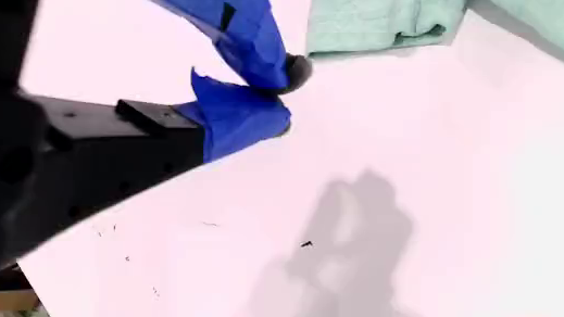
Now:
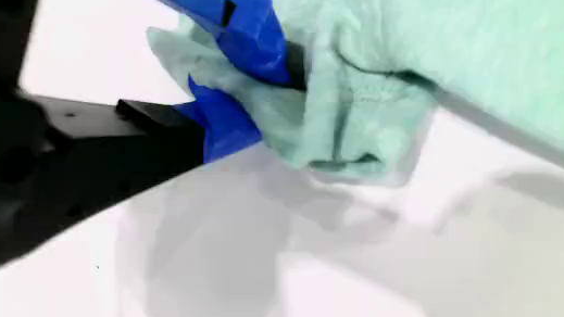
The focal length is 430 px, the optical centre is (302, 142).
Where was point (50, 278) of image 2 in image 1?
[139, 206]
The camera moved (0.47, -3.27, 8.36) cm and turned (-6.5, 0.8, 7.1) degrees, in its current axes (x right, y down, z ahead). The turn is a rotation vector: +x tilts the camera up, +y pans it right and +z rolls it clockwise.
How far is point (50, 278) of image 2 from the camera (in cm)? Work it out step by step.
Same point in image 1: (139, 206)
Lens distortion: small
Corrected for the turn = (139, 206) rotated by (6.5, -0.8, -7.1) degrees = (140, 177)
Disparity in y = 177 - 278 = -101 px
Pixels from centre = 177 - 142 = 35 px
Depth = (focal length * move down - pixels from centre * move ahead) / disparity = (430 * (-3.27) - 35 * 8.36) / (-101) = (-1406.1 - 292.6) / (-101) = -1698.7 / (-101) = 16.8 cm
